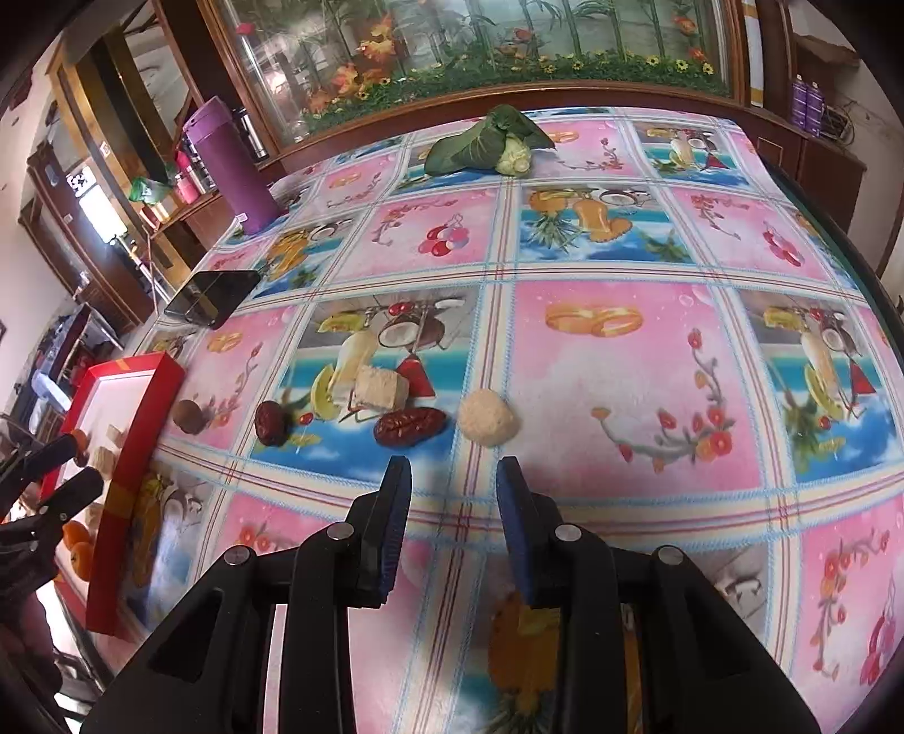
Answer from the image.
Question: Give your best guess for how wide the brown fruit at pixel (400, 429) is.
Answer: 1.6 centimetres

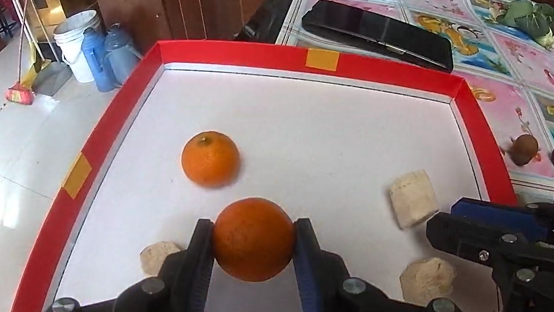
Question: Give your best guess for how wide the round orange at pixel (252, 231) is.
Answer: 3.0 centimetres

